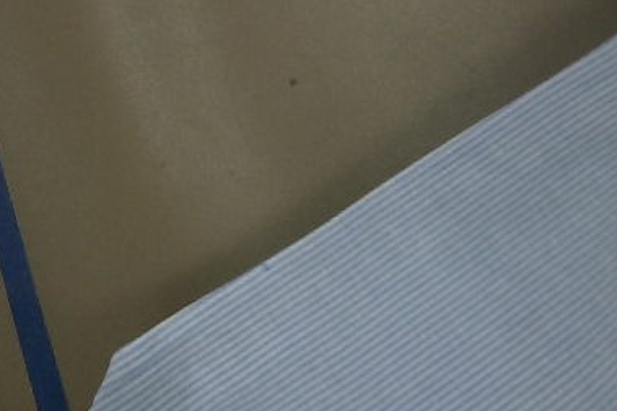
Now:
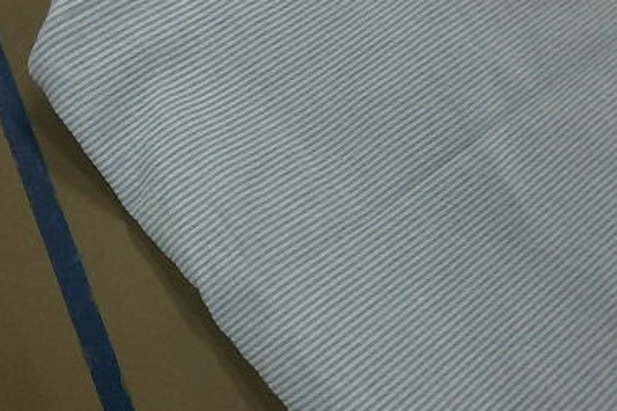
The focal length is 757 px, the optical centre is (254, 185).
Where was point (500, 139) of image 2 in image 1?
out of view
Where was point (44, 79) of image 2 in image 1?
out of view
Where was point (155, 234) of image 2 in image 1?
out of view
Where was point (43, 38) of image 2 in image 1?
[101, 400]
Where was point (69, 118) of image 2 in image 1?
out of view
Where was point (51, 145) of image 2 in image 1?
out of view
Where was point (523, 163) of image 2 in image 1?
out of view
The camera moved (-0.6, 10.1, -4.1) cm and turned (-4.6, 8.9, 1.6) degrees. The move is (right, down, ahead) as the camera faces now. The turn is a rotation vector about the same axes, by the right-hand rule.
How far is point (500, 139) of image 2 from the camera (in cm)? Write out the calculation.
Match in image 1: out of view, so can't triangulate
Depth by eye ≈ 30.7 cm
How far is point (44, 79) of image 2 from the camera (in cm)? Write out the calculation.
Match in image 1: out of view, so can't triangulate
Depth by eye ≈ 26.8 cm
